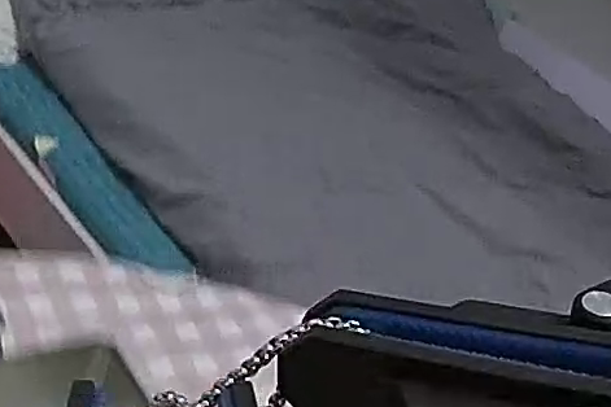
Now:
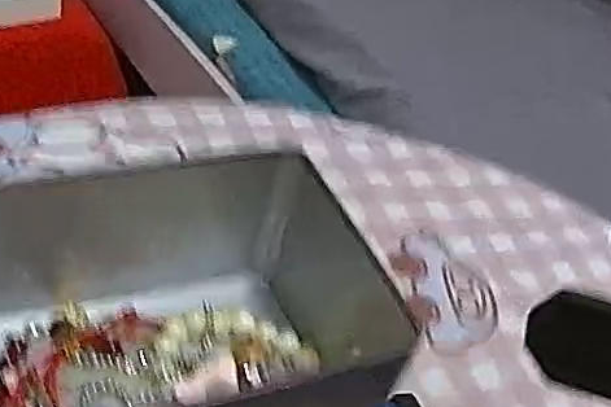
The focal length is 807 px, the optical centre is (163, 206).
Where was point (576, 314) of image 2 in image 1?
moved
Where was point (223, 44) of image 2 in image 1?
[44, 145]
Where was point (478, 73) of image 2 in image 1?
[294, 173]
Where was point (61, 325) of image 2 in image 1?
out of view
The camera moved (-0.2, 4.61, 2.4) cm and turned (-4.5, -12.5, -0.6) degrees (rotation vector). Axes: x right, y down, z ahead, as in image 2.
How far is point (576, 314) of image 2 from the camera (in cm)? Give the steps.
Match in image 1: it moved, so can't triangulate
Depth ≈ 12.3 cm
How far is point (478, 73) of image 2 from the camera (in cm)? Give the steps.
Match in image 1: (294, 173)
Lens distortion: too large to triangulate
Depth ≈ 89.2 cm
